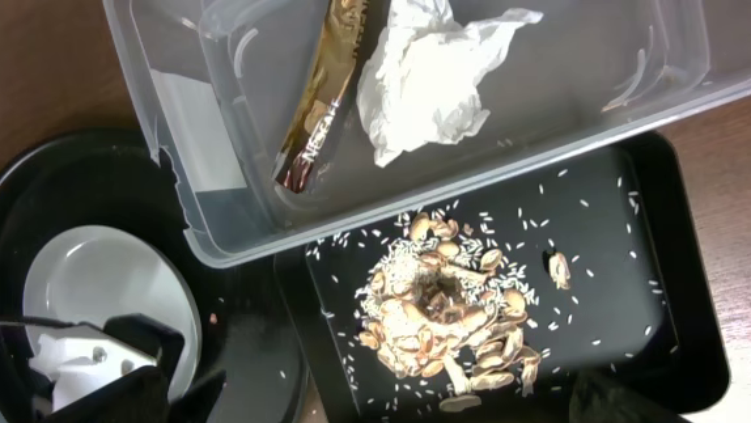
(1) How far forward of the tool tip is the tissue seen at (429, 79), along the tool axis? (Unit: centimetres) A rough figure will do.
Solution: Roughly 19 cm.
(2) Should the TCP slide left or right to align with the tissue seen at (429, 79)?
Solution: Right!
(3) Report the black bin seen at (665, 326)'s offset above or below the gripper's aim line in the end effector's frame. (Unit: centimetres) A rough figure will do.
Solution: Move the gripper 11 cm down.
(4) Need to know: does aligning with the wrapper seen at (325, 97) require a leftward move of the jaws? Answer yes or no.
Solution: yes
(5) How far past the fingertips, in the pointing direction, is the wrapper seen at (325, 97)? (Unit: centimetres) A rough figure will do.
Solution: 24 cm ahead.
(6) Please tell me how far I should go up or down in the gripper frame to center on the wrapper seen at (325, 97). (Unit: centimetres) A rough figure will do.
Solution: Go 3 cm up.
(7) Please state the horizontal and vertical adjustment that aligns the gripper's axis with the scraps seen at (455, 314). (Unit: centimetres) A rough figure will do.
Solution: Shift 7 cm right and 12 cm down.
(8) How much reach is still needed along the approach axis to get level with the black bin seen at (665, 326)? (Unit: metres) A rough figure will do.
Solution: 0.17 m in the pointing direction.
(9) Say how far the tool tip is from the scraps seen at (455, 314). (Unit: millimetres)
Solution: 241 mm, roughly.
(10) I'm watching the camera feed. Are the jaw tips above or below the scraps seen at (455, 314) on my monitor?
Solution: The jaw tips appear below the scraps seen at (455, 314) in the photo.
